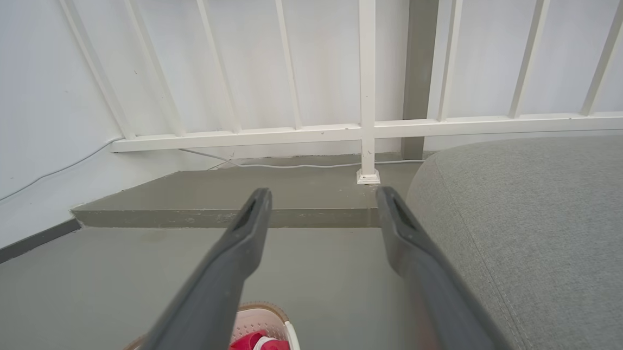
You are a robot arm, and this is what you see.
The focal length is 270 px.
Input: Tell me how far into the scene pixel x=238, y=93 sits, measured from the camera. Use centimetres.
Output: 100.6 cm
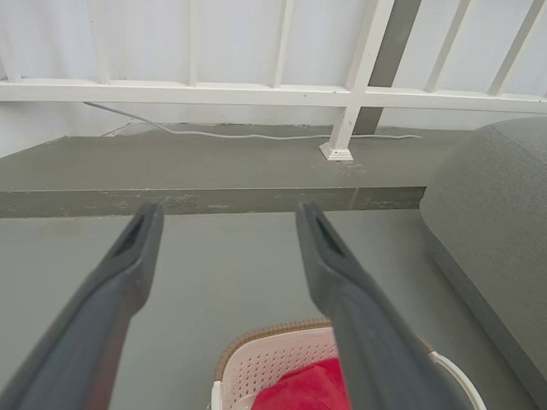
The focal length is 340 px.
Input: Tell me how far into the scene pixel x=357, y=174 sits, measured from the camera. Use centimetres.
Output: 89.8 cm
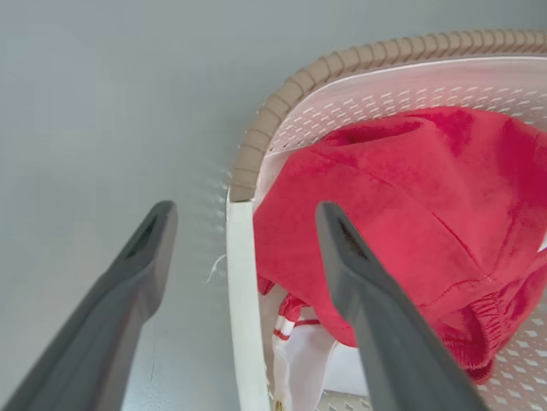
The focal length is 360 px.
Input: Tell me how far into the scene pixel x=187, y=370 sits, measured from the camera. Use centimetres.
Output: 28.0 cm
